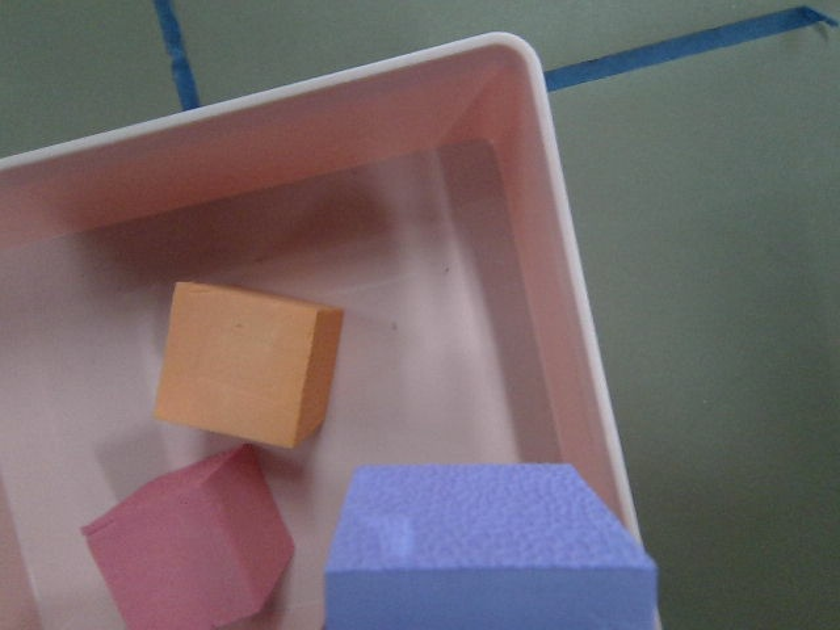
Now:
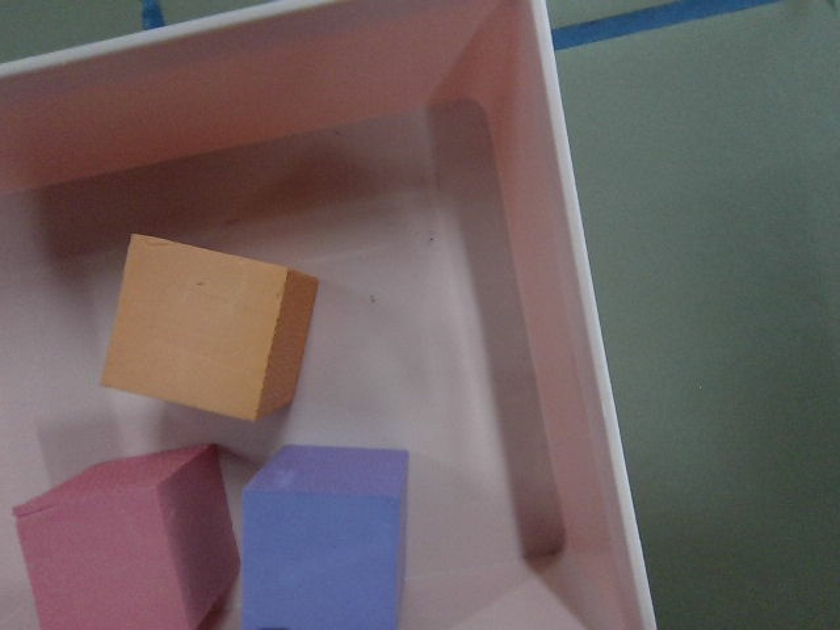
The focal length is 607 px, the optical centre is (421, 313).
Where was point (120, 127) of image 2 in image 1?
[160, 182]
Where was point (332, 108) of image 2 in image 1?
[352, 153]
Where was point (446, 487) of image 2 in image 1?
hidden
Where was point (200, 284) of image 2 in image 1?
[238, 326]
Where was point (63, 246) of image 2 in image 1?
[109, 284]
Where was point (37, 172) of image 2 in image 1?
[84, 220]
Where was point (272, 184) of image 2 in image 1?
[298, 222]
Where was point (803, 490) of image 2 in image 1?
[802, 495]
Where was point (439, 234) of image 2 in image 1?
[454, 264]
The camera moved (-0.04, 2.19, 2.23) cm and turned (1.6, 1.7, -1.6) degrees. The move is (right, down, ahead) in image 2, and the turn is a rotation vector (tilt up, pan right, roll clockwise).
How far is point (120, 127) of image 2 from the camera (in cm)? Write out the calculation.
Match in image 1: (160, 182)
Lens distortion: small
Corrected for the turn = (160, 182) rotated by (-1.6, -1.7, 1.6) degrees = (144, 191)
Parallax in y = 191 - 127 = 64 px
Pixels from centre = 191 - 313 = -122 px
Depth = (focal length * move down - pixels from centre * move ahead) / parallax = (607 * 2.19 - (-122) * 2.23) / 64 = (1329.33 - (-272.06)) / 64 = 1601.39 / 64 = 25.0 cm
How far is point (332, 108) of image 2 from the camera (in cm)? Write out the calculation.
Match in image 1: (352, 153)
Lens distortion: small
Corrected for the turn = (352, 153) rotated by (-1.6, -1.7, 1.6) degrees = (338, 168)
Parallax in y = 168 - 108 = 60 px
Pixels from centre = 168 - 313 = -145 px
Depth = (focal length * move down - pixels from centre * move ahead) / parallax = (607 * 2.19 - (-145) * 2.23) / 60 = (1329.33 - (-323.35)) / 60 = 1652.68 / 60 = 27.5 cm
